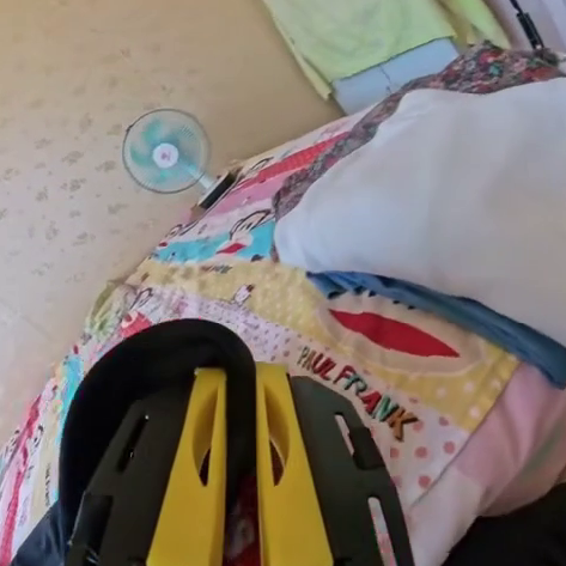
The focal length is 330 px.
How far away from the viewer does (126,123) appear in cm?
150.0

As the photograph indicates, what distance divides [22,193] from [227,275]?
132.0 cm

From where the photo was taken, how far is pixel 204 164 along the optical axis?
144.8cm

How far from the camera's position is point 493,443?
18.6 centimetres

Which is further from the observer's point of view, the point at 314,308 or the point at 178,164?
the point at 178,164

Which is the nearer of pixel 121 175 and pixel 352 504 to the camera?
pixel 352 504

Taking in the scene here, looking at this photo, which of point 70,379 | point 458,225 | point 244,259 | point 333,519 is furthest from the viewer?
point 70,379

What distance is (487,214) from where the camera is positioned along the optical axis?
0.210 meters

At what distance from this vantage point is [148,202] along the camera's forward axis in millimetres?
1595

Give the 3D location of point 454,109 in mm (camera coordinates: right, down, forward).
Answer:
(161, -170, 286)

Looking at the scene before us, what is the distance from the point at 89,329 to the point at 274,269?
3.902ft

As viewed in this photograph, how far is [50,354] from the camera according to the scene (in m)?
1.387

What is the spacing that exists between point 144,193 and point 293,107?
1.024 metres

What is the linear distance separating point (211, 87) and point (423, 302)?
1.841 meters

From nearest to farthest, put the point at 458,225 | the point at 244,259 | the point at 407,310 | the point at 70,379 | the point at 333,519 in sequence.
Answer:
the point at 333,519
the point at 458,225
the point at 407,310
the point at 244,259
the point at 70,379

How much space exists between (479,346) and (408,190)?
132 millimetres

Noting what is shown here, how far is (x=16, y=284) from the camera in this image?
1.293 meters

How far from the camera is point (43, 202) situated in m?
1.340

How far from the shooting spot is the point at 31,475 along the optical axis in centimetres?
67.0

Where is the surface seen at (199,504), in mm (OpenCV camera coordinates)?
(-18, 47, 60)

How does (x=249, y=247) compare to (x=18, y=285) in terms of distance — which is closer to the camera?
(x=249, y=247)

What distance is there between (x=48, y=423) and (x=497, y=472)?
125.7cm

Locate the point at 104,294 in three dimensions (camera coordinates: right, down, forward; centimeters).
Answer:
(-75.1, 2.2, 130.6)
